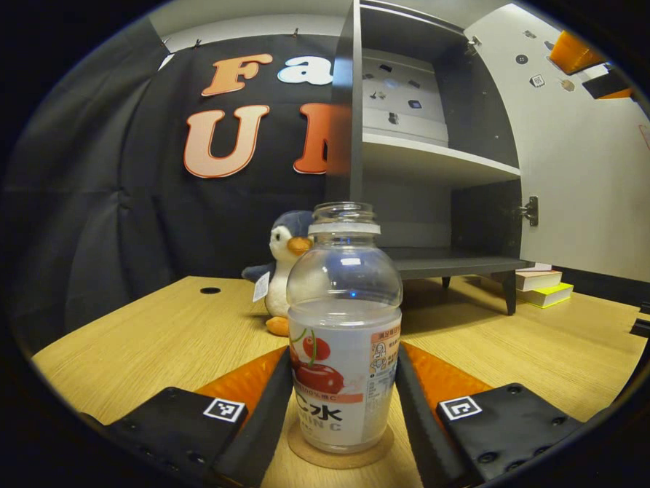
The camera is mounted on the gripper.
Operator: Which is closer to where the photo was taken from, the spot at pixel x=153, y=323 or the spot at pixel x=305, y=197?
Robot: the spot at pixel x=153, y=323
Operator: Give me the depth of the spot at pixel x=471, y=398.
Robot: 5.8 cm
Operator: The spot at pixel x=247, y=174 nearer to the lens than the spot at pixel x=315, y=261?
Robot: no
